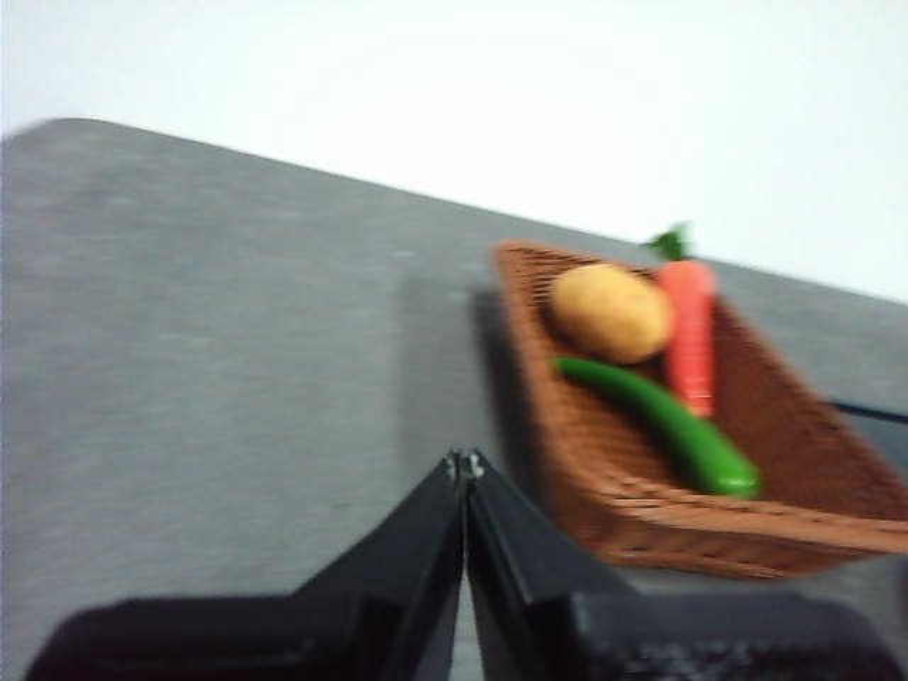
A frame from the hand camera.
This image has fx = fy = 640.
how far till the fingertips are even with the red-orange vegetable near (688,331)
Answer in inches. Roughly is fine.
13 inches or so.

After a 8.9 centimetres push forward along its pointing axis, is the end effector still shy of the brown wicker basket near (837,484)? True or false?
true

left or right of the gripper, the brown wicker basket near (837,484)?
Right, no doubt.

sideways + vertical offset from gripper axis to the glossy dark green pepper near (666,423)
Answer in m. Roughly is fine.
Move the gripper 0.12 metres to the right and 0.11 metres down.

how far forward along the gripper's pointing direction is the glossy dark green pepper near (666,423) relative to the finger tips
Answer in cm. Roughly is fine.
The glossy dark green pepper near (666,423): 22 centimetres.

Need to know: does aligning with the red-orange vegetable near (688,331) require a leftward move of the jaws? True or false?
false

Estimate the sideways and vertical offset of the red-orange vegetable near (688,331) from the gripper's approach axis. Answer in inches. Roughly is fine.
The alignment correction needed for the red-orange vegetable near (688,331) in the gripper's frame is 6 inches to the right and 3 inches down.

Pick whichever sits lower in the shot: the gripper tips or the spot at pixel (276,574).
In the shot, the spot at pixel (276,574) appears lower than the gripper tips.

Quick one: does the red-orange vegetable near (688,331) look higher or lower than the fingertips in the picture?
In the picture, the red-orange vegetable near (688,331) appears higher than the fingertips.

